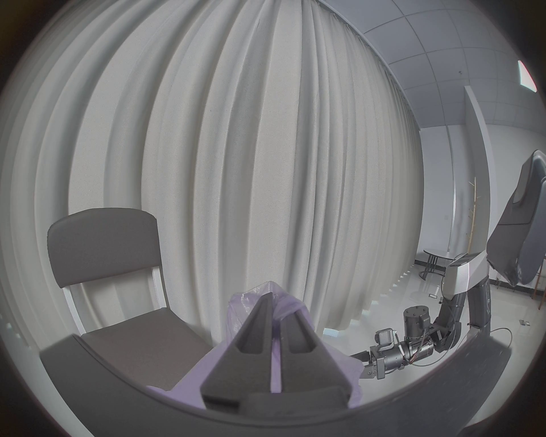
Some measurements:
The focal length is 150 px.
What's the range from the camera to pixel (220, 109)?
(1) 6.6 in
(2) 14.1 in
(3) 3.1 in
(2) 14.1 in
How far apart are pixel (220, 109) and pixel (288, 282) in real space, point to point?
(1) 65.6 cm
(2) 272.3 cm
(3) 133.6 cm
(1) 65.6 cm
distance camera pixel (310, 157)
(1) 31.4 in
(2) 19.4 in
(2) 19.4 in
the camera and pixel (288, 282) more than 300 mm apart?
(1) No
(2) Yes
(2) Yes
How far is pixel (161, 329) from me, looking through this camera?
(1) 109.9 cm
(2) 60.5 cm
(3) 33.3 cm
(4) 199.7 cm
(3) 33.3 cm
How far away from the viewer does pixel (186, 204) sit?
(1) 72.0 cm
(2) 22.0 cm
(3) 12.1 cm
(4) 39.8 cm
(4) 39.8 cm
